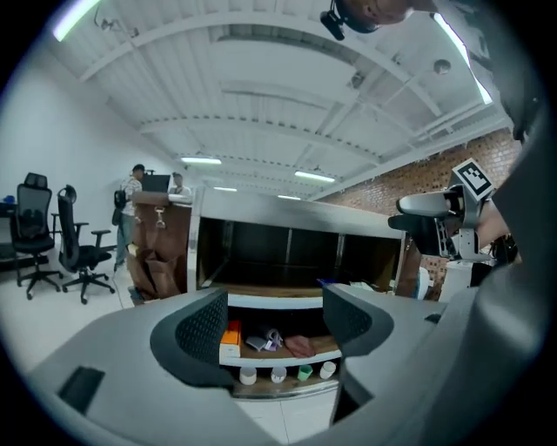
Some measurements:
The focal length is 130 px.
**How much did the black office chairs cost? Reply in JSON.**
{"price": null, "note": "can't tell from the photo"}

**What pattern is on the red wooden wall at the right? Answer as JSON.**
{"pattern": null, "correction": "the wall on the right is brick, not red wood"}

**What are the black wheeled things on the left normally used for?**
Sitting on

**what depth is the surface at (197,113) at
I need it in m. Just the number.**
1.839

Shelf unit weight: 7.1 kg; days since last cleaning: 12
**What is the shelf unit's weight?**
7.1 kg

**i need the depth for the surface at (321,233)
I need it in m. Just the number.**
0.785

